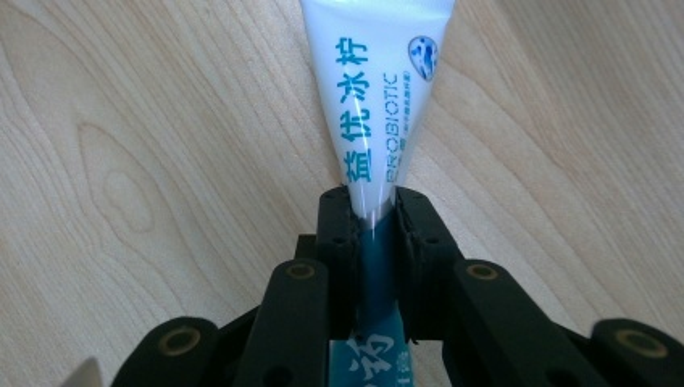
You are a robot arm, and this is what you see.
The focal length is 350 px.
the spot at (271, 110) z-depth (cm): 12.2
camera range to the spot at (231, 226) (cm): 12.1
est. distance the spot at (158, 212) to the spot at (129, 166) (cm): 1.9
